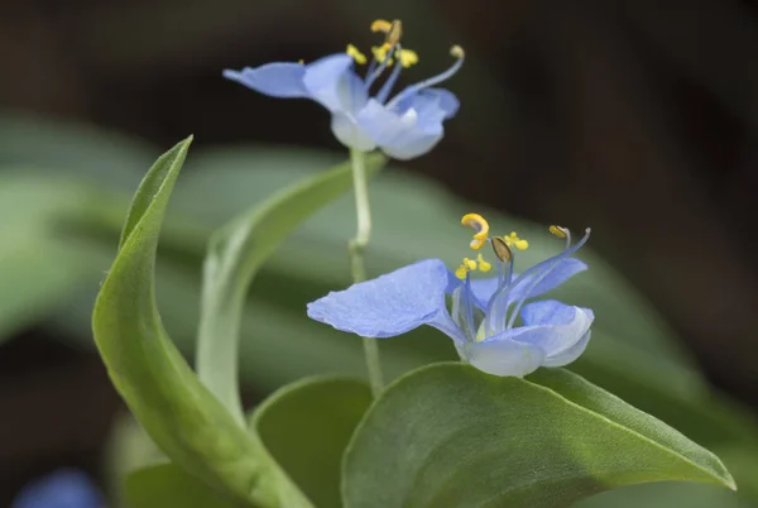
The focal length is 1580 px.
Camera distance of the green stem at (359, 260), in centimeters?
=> The depth is 11.7 cm.
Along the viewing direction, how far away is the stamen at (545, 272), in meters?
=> 0.113 m or so.
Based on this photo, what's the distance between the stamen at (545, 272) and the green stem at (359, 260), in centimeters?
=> Looks like 1.4 cm.
